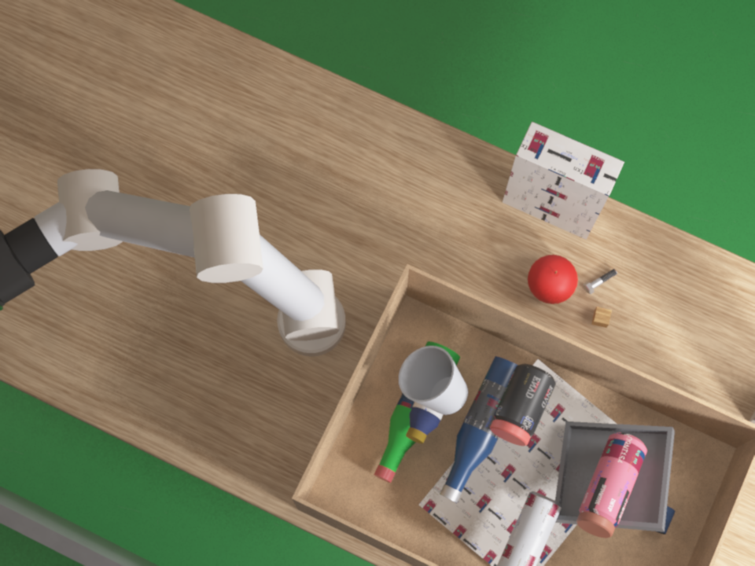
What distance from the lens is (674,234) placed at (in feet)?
7.669

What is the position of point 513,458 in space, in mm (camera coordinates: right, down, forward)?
(214, 277, 2185)

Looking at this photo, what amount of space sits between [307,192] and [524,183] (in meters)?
0.379

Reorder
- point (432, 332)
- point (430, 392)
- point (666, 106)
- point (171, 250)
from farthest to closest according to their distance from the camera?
point (666, 106), point (432, 332), point (430, 392), point (171, 250)

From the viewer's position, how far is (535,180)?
2186 mm

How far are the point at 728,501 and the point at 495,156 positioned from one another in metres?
0.694

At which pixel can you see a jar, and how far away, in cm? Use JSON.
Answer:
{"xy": [522, 404], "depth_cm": 207.4}

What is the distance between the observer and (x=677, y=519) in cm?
221.2

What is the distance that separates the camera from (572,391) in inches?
86.34

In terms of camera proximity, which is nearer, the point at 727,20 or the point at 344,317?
the point at 344,317

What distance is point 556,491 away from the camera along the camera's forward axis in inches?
83.77

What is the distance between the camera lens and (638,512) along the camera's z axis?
208.4 cm

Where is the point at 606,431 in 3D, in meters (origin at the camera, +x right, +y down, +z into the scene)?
(0.357, 0.231, 2.159)

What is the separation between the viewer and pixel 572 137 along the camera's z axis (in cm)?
337.3

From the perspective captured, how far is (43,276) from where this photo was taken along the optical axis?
91.15 inches

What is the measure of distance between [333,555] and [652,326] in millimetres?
1125

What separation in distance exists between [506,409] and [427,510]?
0.227m

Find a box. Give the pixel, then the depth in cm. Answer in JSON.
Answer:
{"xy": [561, 180], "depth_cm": 213.8}

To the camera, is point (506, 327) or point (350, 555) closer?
point (506, 327)
